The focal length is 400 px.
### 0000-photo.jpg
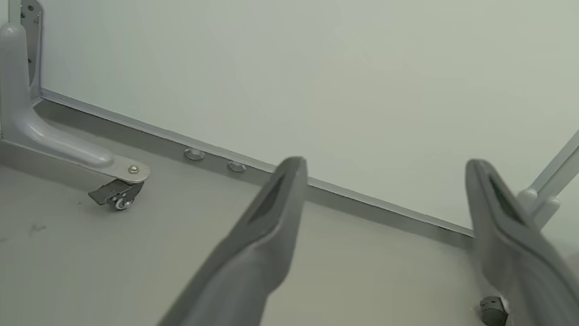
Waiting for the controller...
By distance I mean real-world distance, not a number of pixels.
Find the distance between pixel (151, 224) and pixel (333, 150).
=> Best guess: 339 mm.
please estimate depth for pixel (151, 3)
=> 655 mm, roughly.
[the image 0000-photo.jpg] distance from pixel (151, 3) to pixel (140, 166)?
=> My estimate is 258 mm.
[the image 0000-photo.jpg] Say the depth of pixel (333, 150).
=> Around 777 mm.
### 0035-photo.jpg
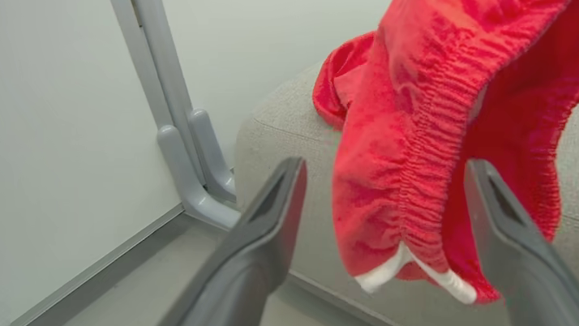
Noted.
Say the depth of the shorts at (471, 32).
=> Maybe 122 mm.
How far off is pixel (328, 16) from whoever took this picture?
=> Looks like 1012 mm.
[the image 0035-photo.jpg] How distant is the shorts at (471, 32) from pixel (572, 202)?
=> I get 270 mm.
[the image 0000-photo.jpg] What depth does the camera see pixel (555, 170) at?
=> Looks like 744 mm.
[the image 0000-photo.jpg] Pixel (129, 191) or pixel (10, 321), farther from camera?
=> pixel (129, 191)
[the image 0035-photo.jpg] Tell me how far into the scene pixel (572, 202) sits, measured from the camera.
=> The depth is 305 mm.
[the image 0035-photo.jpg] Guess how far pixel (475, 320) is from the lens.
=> Estimated at 380 mm.
